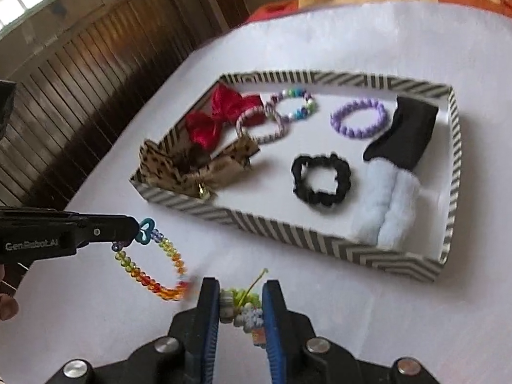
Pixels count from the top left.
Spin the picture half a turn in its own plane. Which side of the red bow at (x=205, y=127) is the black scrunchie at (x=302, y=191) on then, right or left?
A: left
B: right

A

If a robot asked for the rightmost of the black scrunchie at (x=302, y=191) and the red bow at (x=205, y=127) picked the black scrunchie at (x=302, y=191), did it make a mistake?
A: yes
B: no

B

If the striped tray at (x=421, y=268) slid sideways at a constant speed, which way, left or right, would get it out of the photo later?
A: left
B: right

A

